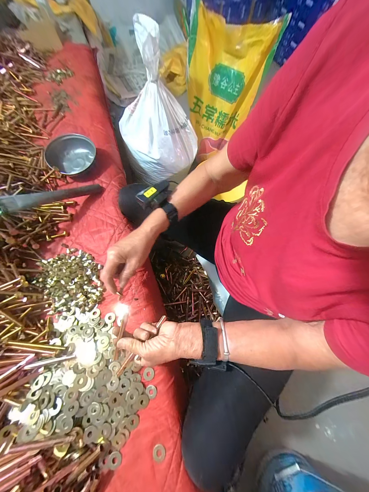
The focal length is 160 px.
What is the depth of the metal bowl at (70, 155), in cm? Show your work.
Opposite edges: (44, 155), (96, 155)
Actual size ≈ 16.1 cm
Size in the image = 96 − 44 = 52 px
Distance = focal length × actual size / size in the image = 160 × 16.1 / 52 = 49.5 cm
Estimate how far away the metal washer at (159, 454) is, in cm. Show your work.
Opposite edges: (159, 443), (159, 462)
Actual size ≈ 3.2 cm
Size in the image = 462 − 443 = 19 px
Distance = focal length × actual size / size in the image = 160 × 3.2 / 19 = 26.9 cm
